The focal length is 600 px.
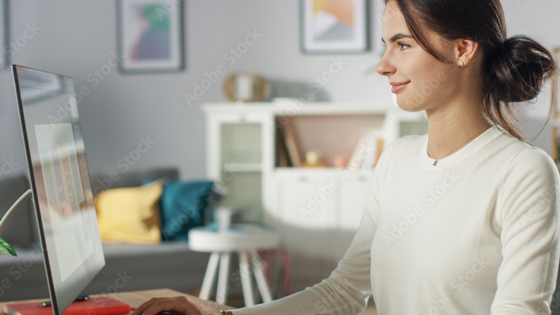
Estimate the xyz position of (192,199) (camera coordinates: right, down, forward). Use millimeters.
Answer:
(-525, 253, 3566)

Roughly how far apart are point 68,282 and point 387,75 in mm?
652

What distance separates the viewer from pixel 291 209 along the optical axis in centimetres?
402

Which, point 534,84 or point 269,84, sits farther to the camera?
point 269,84

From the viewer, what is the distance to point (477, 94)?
3.61 feet

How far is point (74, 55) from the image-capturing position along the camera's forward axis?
14.3 ft

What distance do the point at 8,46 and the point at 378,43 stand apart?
2.71m

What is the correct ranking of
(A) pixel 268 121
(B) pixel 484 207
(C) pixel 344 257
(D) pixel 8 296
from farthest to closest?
(A) pixel 268 121
(D) pixel 8 296
(C) pixel 344 257
(B) pixel 484 207

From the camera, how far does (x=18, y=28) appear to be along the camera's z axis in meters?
4.35

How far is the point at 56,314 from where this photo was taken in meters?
0.78

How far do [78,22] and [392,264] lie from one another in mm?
3869

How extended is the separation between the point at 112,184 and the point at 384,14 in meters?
2.87

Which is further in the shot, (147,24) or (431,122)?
(147,24)

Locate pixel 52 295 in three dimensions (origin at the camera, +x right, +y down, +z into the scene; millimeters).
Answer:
(-299, 182, 775)

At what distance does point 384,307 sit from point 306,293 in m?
0.15

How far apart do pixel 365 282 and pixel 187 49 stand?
3487mm

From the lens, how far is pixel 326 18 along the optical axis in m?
4.38

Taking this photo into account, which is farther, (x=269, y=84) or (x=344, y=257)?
(x=269, y=84)

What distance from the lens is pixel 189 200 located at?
11.7ft

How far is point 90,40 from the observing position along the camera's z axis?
4.38 metres

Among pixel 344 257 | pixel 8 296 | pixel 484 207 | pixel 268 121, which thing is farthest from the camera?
pixel 268 121

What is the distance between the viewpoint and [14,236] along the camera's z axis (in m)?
3.36

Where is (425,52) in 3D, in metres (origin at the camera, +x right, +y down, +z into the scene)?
(0.25, -0.18, 1.05)
